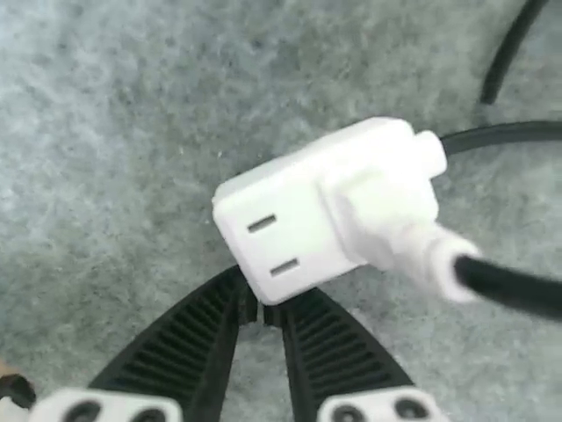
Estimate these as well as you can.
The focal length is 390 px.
Can you measure the surface at (248, 59) to the white outlet socket located at (299, 229)? Answer in centimetres. Answer: 4.4 cm.
Could you check if the surface at (284, 204) is closer to the camera than 5.2 cm? Answer: No.
Which one is deeper in the image, the white outlet socket located at (299, 229) or the surface at (13, 176)? Answer: The surface at (13, 176).
Note to self: check how much farther the surface at (471, 313) is from the camera than the surface at (357, 325). Answer in centimetres. Answer: 2.6 cm.
